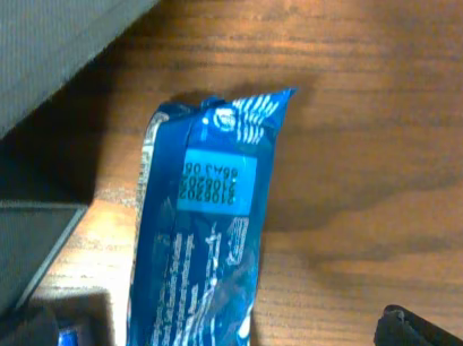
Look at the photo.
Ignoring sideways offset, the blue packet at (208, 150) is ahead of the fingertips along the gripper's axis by 2.9 cm.
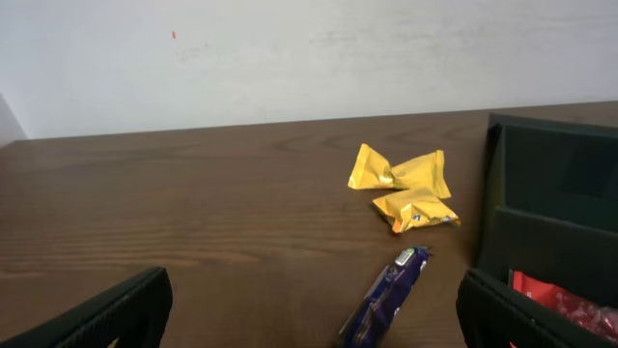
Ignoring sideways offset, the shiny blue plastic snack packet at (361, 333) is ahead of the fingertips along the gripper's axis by 7.3 cm.
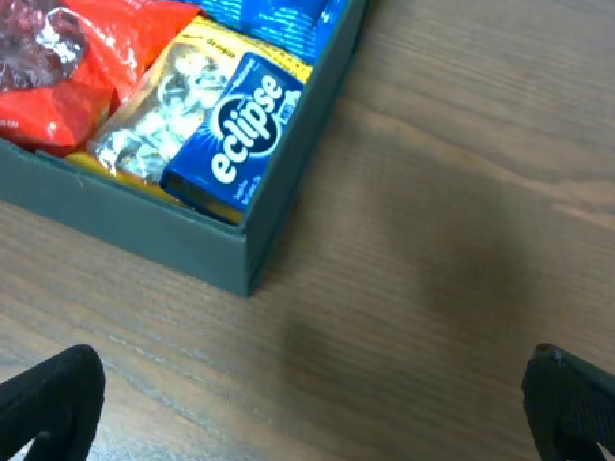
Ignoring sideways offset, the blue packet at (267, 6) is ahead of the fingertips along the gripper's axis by 18.5 cm.
